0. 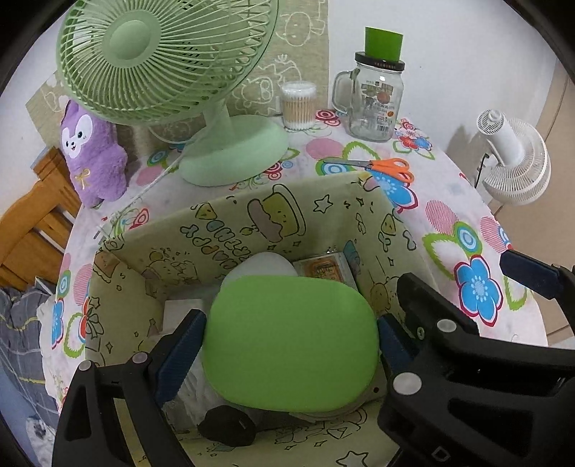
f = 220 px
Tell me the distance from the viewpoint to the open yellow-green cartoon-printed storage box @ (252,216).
13.2 cm

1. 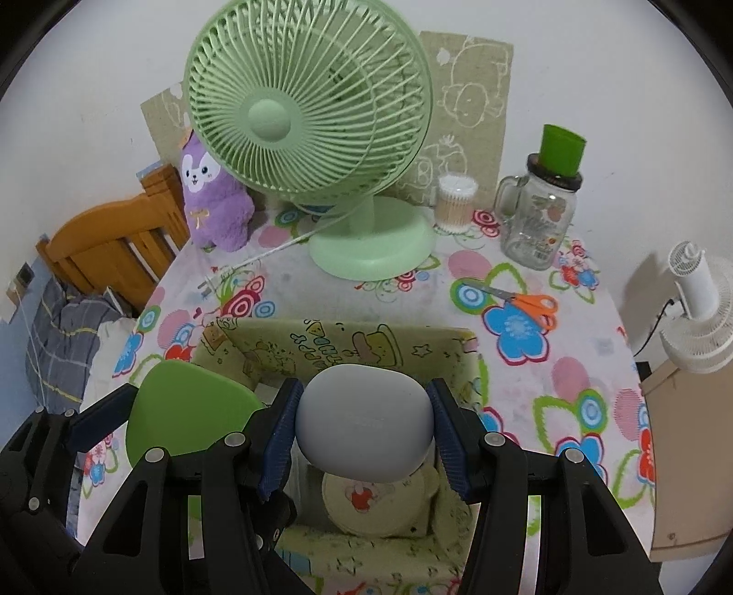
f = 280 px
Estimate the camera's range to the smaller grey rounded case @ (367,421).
9.9 cm

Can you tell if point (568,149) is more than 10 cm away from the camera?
Yes

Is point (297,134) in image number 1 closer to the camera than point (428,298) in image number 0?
No

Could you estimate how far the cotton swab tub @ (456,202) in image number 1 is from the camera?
33.8 cm

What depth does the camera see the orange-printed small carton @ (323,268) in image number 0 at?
17.3 cm

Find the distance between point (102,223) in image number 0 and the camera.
26.0 cm

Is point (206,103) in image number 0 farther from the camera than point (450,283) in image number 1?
No

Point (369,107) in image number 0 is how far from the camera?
25.2 cm

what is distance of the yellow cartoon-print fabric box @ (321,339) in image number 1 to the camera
19.3 cm

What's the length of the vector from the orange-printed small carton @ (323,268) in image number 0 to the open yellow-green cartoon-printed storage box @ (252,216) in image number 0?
7.3 cm

